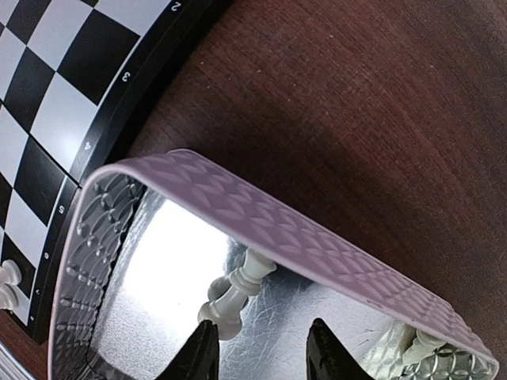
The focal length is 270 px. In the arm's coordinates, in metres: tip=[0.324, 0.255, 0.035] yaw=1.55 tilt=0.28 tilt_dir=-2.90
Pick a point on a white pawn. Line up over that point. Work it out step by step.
White pawn: at (223, 310)
Where the gripper would land: (265, 304)
Gap right in the picture ≈ -0.017 m
Gap up in the picture ≈ 0.003 m
Picture right, in the arm's axes = (cos(yaw), sin(yaw)) = (cos(1.55), sin(1.55)) = (0.021, 1.000)
Picture up, in the arm's axes = (-sin(yaw), cos(yaw)) = (-1.000, 0.021)
Move = gap right · picture right + gap up · picture up = -0.017 · (0.021, 1.000) + 0.003 · (-1.000, 0.021) = (-0.003, -0.017) m
Goal = tip + move = (0.324, 0.255) + (-0.003, -0.017) = (0.321, 0.238) m
Distance to move = √((-0.003)² + (-0.017)²) = 0.017 m
Lined up to begin with (within 0.02 m)? 0.017 < 0.02, so yes
